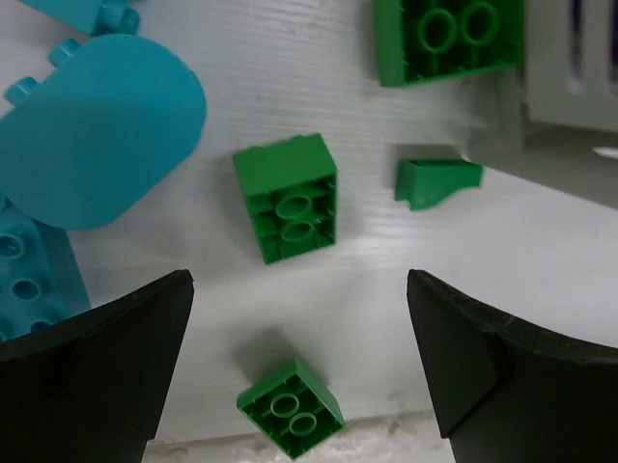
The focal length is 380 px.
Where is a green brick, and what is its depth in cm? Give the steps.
Position in the image: (430, 40)
Edge pixels: (377, 43), (523, 43)
Apparent size = 523 − 377 = 146 px
True size ≈ 5.2 cm
Distance = focal length × true size ÷ apparent size = 380 × 5.2 ÷ 146 = 13.5 cm
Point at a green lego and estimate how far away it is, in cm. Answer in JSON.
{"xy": [286, 177], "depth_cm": 12.2}
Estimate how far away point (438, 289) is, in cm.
11.5
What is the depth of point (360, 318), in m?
0.190
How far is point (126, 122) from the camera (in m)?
0.106
